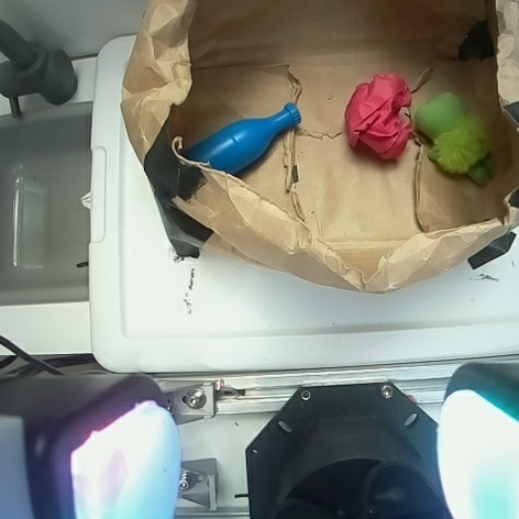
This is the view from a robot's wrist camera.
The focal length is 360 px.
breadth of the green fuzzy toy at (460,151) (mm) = 43
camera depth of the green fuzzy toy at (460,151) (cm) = 26.5
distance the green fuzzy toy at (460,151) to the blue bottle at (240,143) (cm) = 16.4
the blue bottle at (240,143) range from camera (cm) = 27.0
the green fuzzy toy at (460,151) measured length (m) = 0.074
